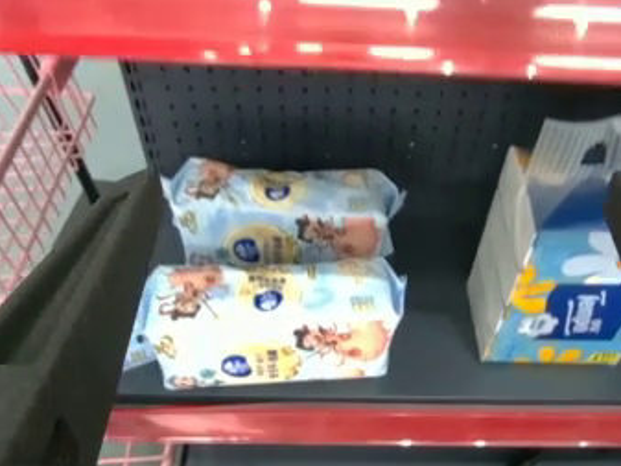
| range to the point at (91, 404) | 9.3 cm |
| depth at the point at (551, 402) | 56.7 cm |
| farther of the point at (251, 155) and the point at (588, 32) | The point at (251, 155) |
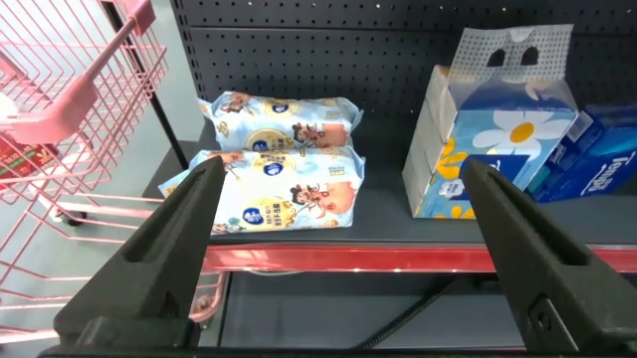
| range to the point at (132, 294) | 6.9 cm |
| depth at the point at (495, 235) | 10.7 cm |
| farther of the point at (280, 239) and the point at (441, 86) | The point at (280, 239) |
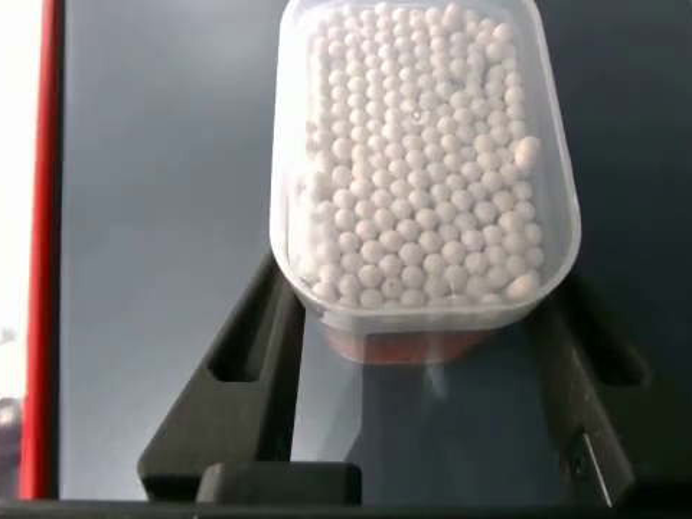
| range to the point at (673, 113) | 18.8 cm |
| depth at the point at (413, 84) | 10.4 cm |
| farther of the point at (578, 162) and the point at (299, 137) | The point at (578, 162) |
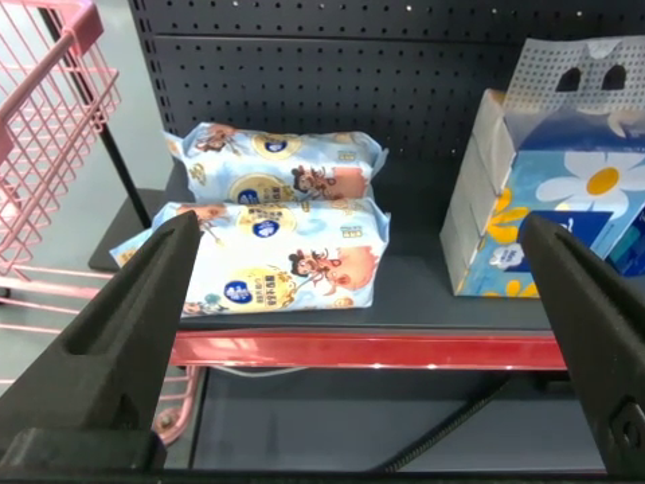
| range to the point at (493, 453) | 76.8 cm |
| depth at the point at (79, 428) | 6.4 cm |
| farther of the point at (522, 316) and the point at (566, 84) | The point at (522, 316) |
